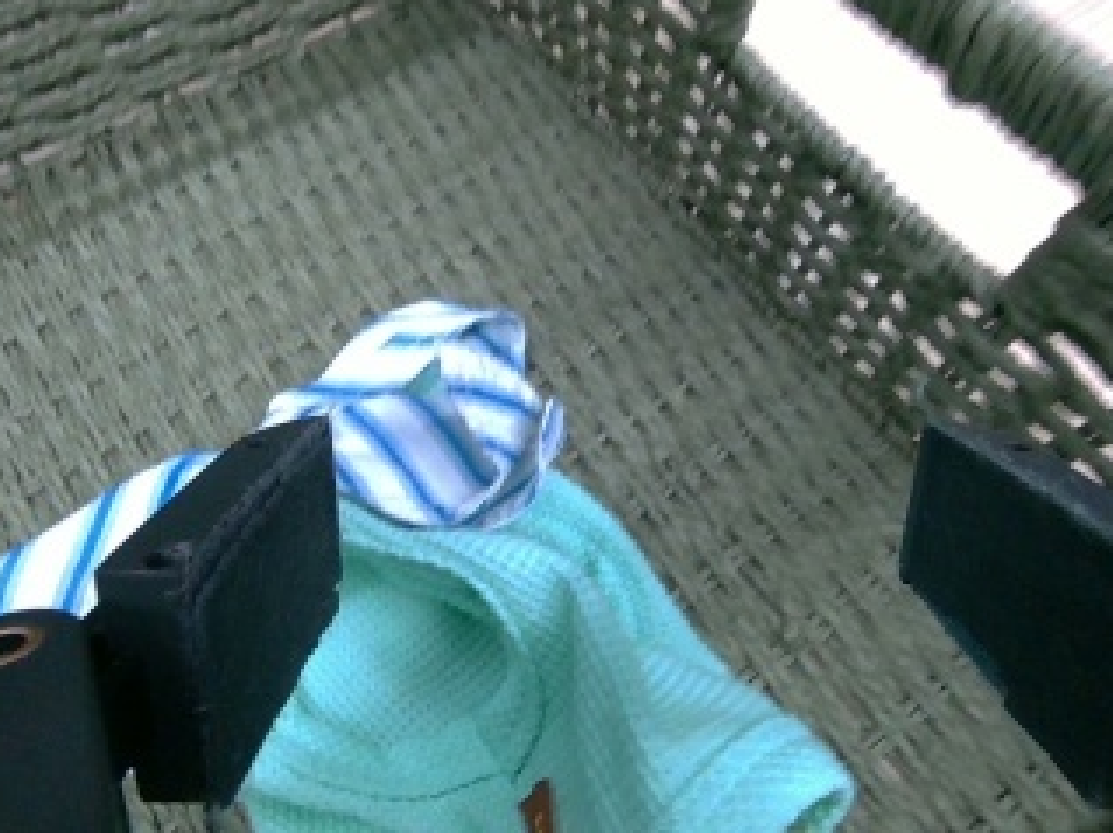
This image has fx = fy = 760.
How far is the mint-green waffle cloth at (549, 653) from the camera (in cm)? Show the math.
True size ≈ 7.0 cm
Edge pixels: (549, 477), (549, 789)
Size in the image = 789 - 477 = 312 px
Depth = focal length * true size / size in the image = 760 * 7.0 / 312 = 17.1 cm
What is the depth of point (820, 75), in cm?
27.2
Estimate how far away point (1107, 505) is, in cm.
7.3
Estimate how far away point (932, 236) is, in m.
0.160
